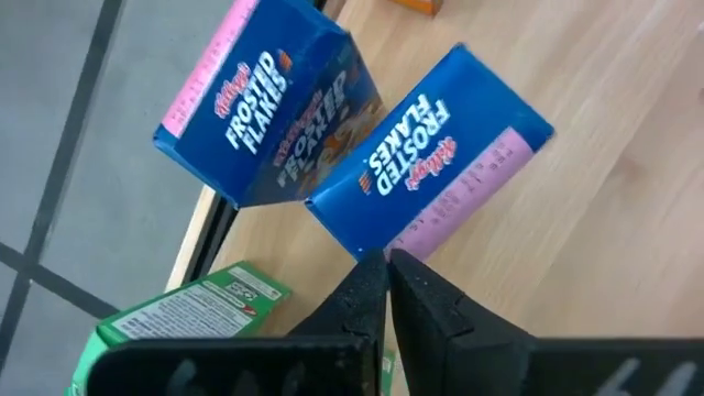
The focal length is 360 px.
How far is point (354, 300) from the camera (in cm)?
7.1
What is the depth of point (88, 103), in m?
1.313
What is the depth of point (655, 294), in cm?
24.7
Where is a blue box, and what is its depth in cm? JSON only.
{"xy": [275, 110], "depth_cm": 11.7}
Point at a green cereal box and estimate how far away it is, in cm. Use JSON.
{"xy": [218, 307], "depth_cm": 18.3}
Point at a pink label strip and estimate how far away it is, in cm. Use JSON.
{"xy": [507, 154], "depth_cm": 10.3}
